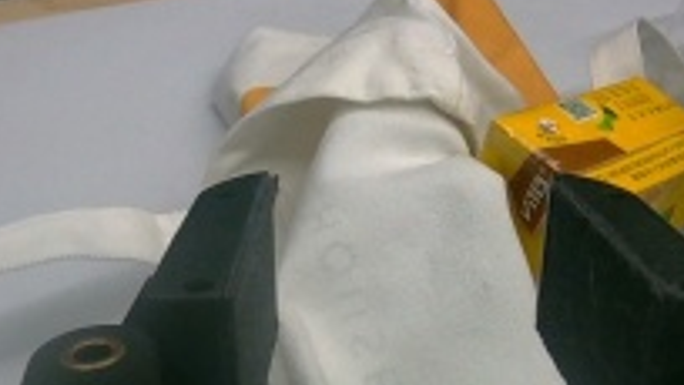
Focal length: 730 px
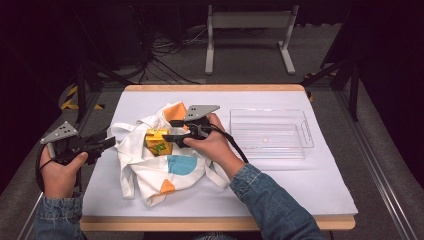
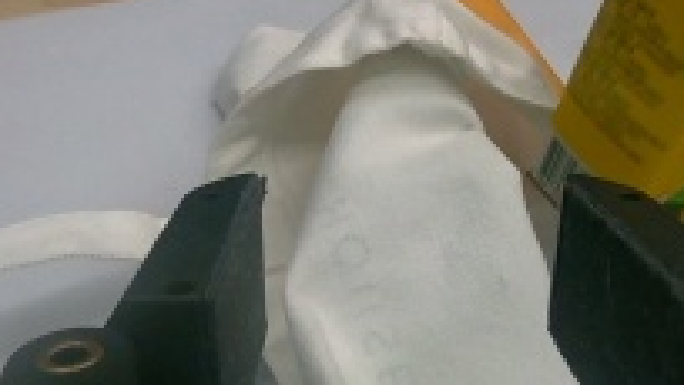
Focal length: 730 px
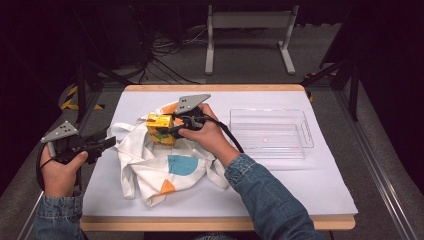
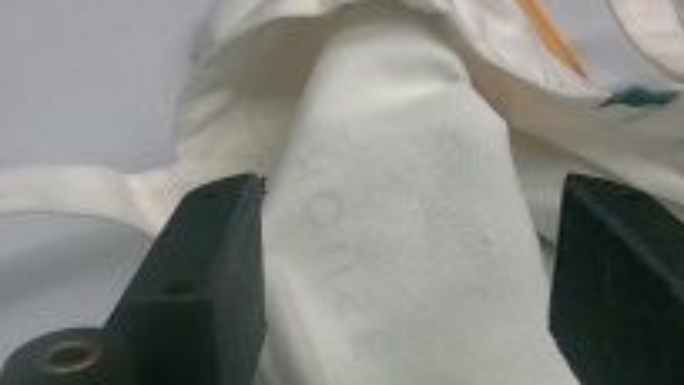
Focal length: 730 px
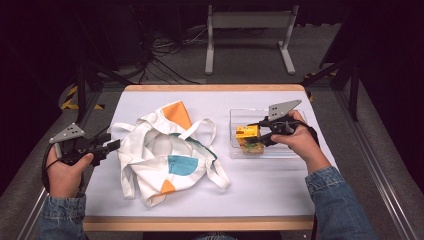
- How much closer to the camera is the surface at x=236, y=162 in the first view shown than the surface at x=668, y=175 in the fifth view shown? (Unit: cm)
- 4.2 cm
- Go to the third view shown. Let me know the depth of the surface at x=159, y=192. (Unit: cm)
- Roughly 31.7 cm
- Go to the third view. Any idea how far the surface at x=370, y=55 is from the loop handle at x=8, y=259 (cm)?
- Roughly 12.1 cm
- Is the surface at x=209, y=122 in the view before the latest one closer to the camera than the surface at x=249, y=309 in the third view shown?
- No
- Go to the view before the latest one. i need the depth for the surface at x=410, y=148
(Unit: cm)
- Roughly 18.1 cm
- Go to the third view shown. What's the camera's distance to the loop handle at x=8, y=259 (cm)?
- Roughly 19.2 cm
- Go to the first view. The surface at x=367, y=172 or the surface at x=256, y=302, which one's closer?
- The surface at x=256, y=302
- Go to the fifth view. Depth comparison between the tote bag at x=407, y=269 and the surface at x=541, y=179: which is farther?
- The surface at x=541, y=179
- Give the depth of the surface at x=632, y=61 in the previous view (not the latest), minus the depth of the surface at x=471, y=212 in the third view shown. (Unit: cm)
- 21.7 cm
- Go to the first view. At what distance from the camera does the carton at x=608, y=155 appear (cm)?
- Roughly 20.0 cm
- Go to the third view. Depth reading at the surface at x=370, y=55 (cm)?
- Roughly 23.2 cm
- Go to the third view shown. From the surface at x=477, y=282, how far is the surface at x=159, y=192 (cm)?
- Roughly 17.5 cm
